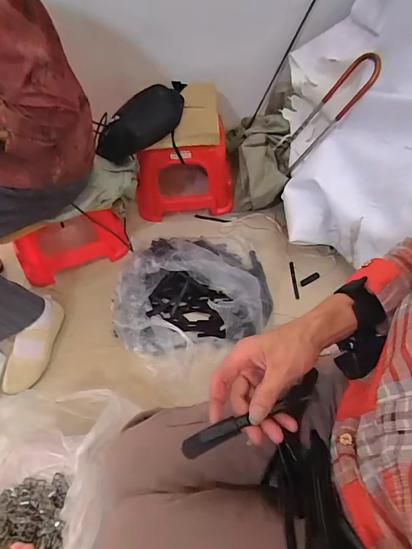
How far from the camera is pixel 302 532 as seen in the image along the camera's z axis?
14.80 inches

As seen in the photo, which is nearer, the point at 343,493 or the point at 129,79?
the point at 343,493

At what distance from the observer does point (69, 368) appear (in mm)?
942

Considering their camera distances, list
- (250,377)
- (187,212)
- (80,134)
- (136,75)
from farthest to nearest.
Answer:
1. (136,75)
2. (187,212)
3. (80,134)
4. (250,377)

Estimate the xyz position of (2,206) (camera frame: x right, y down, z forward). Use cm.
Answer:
(-39.7, -13.2, 72.4)

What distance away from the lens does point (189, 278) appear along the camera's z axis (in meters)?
1.051

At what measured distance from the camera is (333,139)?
1.104m

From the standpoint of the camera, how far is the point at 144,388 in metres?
0.907

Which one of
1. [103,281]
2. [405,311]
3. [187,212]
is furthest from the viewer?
[187,212]

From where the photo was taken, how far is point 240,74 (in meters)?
1.497

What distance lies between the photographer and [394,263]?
0.422m

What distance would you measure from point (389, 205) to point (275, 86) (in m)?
0.677

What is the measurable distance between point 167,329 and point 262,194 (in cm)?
56.1

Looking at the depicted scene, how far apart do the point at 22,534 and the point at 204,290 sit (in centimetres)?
66.4

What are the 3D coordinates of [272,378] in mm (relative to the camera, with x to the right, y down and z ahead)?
(63, 98, 348)

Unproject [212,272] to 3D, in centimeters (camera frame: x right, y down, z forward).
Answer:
(1.7, -0.5, 100.5)

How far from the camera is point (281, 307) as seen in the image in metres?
1.041

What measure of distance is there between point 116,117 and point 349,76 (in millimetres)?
724

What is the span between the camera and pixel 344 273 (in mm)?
1106

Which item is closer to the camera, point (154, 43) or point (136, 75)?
point (154, 43)

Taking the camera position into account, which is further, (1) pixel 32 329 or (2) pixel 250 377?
(1) pixel 32 329

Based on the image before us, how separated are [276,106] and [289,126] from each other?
0.095m

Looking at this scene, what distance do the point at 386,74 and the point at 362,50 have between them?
19.3 centimetres
